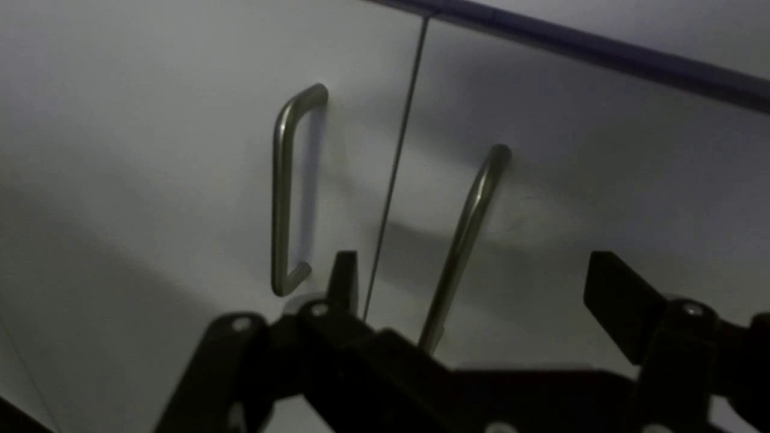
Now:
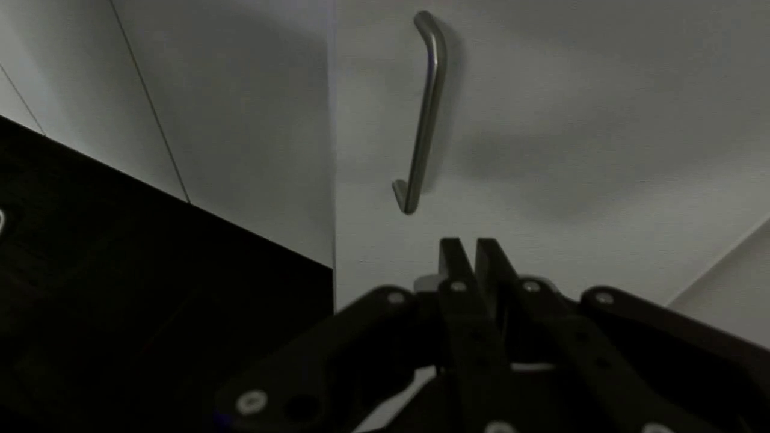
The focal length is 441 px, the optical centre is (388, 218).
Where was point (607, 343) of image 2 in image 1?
on the gripper
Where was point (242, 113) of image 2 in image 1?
[134, 376]
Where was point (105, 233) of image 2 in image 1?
out of view
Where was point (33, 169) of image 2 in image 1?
out of view
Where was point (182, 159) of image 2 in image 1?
[54, 395]
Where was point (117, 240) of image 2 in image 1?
out of view
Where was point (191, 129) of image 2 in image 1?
[63, 371]
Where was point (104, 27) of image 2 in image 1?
out of view
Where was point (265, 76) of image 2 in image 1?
[166, 347]
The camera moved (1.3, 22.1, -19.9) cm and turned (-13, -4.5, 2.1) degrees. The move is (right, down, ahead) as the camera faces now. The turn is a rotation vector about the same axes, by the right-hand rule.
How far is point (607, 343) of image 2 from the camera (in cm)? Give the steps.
Same point in image 1: it moves with the camera, so can't triangulate
Depth: about 9.5 cm
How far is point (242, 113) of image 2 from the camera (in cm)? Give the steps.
Same point in image 1: (134, 376)
Lens distortion: small
Corrected for the turn = (134, 376) rotated by (13, 4.5, -2.1) degrees = (194, 274)
Disparity in y = 274 - 113 = 161 px
Pixels from centre = 274 - 218 = 56 px
Depth = (focal length * move down - pixels from centre * move ahead) / disparity = (441 * 22.1 - 56 * (-19.9)) / 161 = (9746.1 - (-1114.4)) / 161 = 10860.5 / 161 = 67.5 cm
